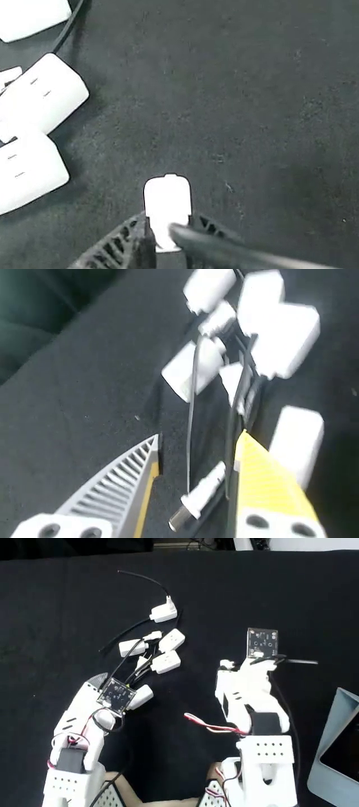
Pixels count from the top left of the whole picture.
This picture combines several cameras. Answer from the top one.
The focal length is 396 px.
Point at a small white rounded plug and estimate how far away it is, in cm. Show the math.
Position in the image: (168, 197)
Edge pixels: (146, 214), (192, 211)
Span in the image = √((192 − 146)² + (214 − 211)²) = 46 px
True span ≈ 1.5 cm
Distance = focal length × true span ÷ span in the image = 396 × 1.5 ÷ 46 = 12.9 cm
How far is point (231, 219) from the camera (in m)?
0.21
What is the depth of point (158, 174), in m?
0.22
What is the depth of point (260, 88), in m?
0.23
